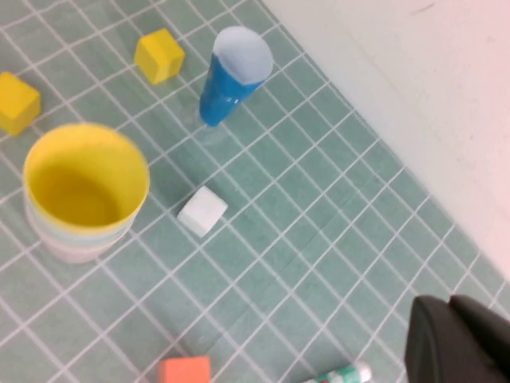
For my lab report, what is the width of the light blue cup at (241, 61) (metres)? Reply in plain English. Edge to edge, the light blue cup at (241, 61) spans 0.052m.
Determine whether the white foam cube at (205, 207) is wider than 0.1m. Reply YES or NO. NO
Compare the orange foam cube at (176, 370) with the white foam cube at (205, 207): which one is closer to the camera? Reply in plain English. For the orange foam cube at (176, 370) versus the white foam cube at (205, 207), closer to the camera is the orange foam cube.
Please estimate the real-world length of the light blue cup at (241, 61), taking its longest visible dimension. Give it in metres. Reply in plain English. The object referred to as the light blue cup at (241, 61) is roughly 0.087m long.
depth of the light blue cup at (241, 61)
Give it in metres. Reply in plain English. In this image, the depth of the light blue cup at (241, 61) is roughly 0.449m.
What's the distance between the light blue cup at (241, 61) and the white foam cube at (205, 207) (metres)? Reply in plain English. The distance from the light blue cup at (241, 61) to the white foam cube at (205, 207) is 0.144m.
